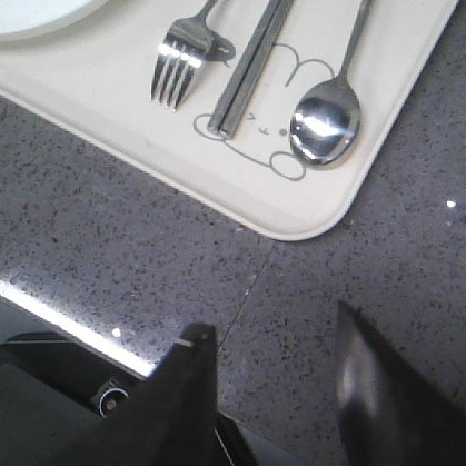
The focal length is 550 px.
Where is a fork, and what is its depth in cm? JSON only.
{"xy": [189, 39], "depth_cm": 30.8}
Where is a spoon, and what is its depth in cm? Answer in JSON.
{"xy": [325, 122], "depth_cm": 29.6}
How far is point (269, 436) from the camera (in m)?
0.261
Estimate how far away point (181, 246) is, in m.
0.285
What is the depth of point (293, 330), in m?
0.273
